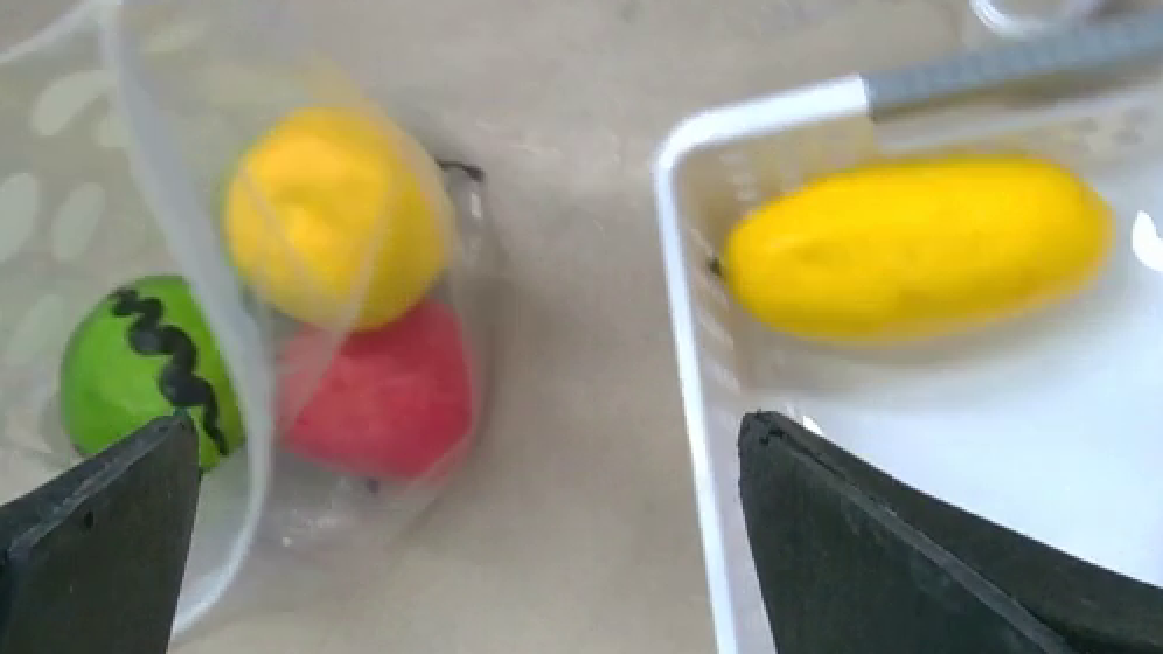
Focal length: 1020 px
Would the yellow fruit near x=911, y=248 be narrow enough for fingers opened to 3.9 in?
yes
Which vertical direction in the image is the yellow fruit near x=911, y=248 from the red fruit near x=384, y=419? Answer up or down.
up
In the picture, would the red fruit near x=384, y=419 be moved right or left to get to the yellow fruit near x=911, y=248?
right
